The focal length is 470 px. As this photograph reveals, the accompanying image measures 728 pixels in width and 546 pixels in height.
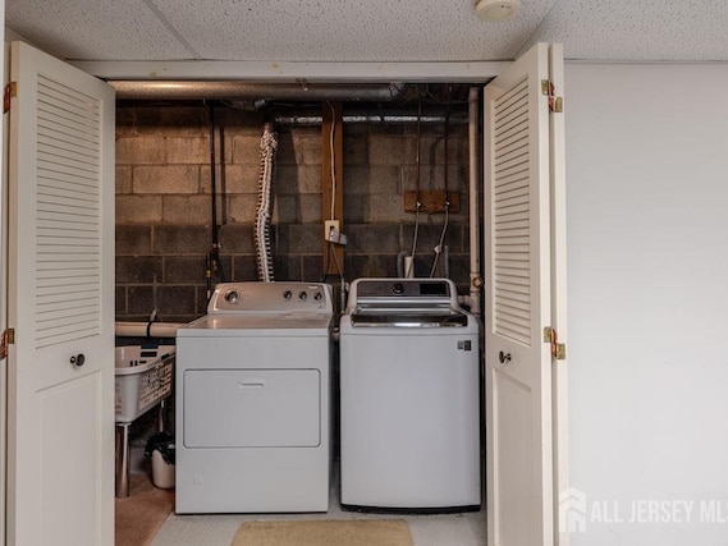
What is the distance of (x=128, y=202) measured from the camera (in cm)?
288

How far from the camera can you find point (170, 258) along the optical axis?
2886mm

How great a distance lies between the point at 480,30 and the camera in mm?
1557

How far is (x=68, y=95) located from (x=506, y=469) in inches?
79.2

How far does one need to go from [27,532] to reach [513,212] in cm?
183

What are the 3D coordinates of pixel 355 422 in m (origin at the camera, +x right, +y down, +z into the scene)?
(-0.04, 0.72, 2.23)

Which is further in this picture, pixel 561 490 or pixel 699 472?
pixel 699 472

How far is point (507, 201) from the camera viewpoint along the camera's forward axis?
168 centimetres

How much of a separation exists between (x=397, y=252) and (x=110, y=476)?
1903 mm

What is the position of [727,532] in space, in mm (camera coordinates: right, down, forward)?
(1421, 1018, 1880)

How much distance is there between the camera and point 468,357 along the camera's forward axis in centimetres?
225

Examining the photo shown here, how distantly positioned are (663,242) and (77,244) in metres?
2.17

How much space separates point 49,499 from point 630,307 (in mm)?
2145

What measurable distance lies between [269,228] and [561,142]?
1825 mm

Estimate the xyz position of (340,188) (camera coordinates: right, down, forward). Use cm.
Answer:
(-14, -52, 285)

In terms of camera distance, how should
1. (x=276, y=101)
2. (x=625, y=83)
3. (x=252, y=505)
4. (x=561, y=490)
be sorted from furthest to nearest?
(x=276, y=101), (x=252, y=505), (x=625, y=83), (x=561, y=490)

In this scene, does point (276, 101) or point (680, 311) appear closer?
point (680, 311)

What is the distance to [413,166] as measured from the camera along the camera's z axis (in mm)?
2926

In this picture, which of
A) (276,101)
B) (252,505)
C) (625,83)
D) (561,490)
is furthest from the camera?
(276,101)

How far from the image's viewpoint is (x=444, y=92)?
260cm

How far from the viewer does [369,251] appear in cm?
293

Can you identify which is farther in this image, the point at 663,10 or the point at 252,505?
the point at 252,505

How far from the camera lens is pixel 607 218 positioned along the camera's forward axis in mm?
1847
